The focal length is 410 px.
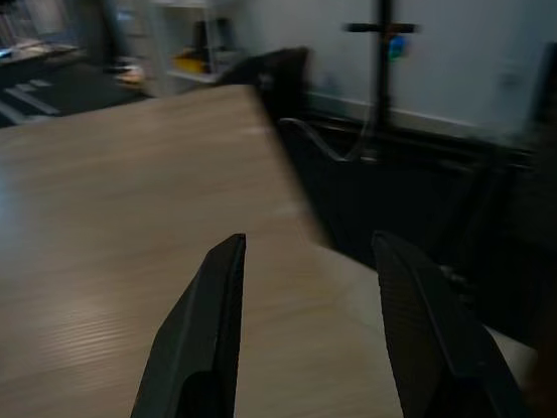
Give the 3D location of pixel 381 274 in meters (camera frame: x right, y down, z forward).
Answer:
(0.025, 0.016, 0.102)

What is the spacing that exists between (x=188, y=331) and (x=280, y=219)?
1.045 ft

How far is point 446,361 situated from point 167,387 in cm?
4.5

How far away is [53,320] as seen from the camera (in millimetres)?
319

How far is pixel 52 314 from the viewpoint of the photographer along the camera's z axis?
0.324m

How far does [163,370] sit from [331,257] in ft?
0.924

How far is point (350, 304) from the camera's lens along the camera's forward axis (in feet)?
0.988

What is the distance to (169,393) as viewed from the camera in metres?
0.064

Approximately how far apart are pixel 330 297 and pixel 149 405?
25.3cm

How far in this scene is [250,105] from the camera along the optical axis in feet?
2.080

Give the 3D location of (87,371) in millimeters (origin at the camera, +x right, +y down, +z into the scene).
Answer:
(-130, 110, 278)

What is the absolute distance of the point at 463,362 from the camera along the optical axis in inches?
2.67

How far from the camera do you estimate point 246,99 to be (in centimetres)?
65.8

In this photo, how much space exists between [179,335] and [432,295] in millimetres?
47

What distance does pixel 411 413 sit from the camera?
81mm

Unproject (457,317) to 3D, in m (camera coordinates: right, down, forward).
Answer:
(0.032, 0.020, 0.075)

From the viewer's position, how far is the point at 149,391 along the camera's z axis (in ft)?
0.220
